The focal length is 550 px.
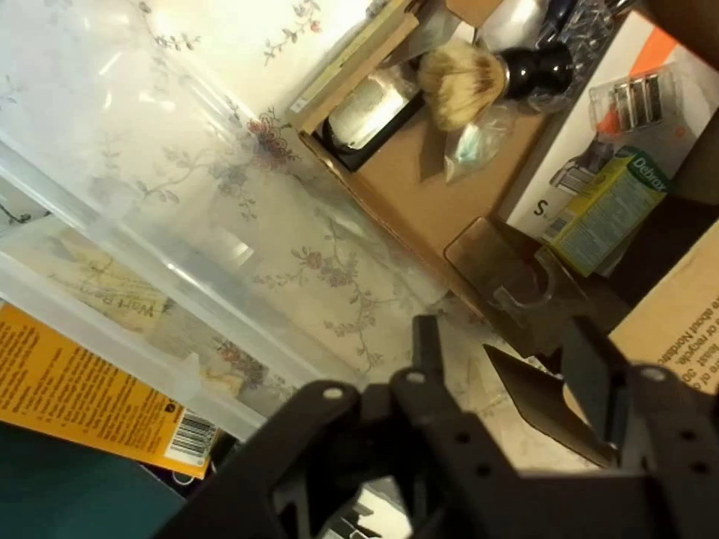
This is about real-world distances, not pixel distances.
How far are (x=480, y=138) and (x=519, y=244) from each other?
113 mm

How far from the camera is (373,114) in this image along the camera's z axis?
41.8 cm

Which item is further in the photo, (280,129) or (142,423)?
(280,129)

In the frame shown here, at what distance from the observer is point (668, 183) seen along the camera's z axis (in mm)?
439

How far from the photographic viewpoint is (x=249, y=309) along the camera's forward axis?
1.522 feet

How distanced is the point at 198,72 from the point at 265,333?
20.9 centimetres

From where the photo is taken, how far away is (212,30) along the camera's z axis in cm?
39.3

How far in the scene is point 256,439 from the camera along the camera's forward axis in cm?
10.3

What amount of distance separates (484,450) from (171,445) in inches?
8.64

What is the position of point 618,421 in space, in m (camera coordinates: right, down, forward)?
(0.063, 0.037, 0.129)

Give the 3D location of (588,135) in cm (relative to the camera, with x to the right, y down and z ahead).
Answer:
(18.3, -10.7, 42.7)

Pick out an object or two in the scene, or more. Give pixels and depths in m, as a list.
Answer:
- shaving brush (505, 76): 0.383 m
- cardboard box (429, 206): 0.463 m

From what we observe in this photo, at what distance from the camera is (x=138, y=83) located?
395 millimetres

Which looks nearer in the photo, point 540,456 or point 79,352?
point 79,352

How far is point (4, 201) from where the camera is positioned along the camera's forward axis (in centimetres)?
40.8

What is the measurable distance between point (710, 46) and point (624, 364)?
1.369ft

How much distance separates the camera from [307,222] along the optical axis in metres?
0.440

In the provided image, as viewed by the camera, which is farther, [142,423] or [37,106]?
[37,106]
